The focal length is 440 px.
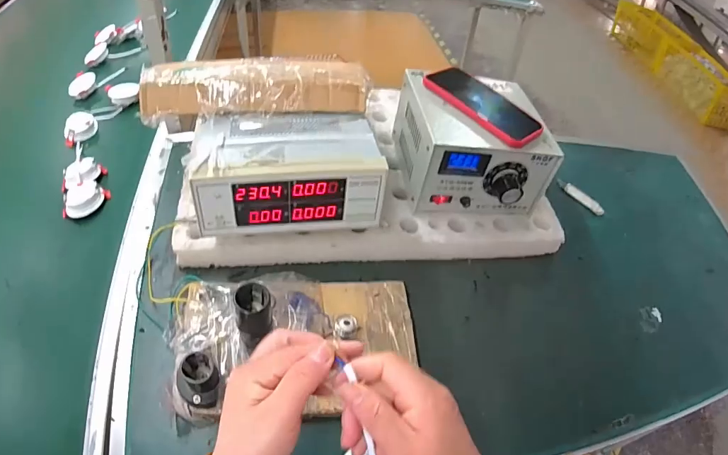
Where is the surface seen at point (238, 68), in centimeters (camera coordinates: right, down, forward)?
(-15.8, -20.9, 52.0)

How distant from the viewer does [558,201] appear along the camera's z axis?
706 mm

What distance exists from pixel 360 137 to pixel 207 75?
0.696 ft

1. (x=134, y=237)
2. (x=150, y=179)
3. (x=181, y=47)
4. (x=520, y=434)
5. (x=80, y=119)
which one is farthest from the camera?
(x=181, y=47)

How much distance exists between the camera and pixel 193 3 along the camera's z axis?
48.13 inches

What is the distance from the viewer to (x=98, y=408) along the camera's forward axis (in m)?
0.41

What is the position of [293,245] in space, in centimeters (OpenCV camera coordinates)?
(-9.0, 2.2, 54.8)

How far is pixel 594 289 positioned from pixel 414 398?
1.533 feet

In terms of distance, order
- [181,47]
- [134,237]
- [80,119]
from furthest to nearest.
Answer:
1. [181,47]
2. [80,119]
3. [134,237]

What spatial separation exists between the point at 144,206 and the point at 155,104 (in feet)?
0.59

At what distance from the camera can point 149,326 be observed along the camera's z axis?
1.557ft

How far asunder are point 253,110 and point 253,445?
40.4 centimetres

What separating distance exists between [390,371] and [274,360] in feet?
0.26

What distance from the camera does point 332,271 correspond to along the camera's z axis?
0.56 metres

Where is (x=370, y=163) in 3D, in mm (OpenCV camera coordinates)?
(8, -71, 478)

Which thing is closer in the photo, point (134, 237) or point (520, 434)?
point (520, 434)

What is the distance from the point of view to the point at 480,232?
59.4cm

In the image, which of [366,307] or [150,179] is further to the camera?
[150,179]

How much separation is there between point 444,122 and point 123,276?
18.43 inches

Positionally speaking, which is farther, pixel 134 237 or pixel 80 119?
pixel 80 119

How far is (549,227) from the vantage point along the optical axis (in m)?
0.61

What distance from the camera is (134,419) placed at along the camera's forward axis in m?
0.40

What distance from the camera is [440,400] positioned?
25.3 centimetres
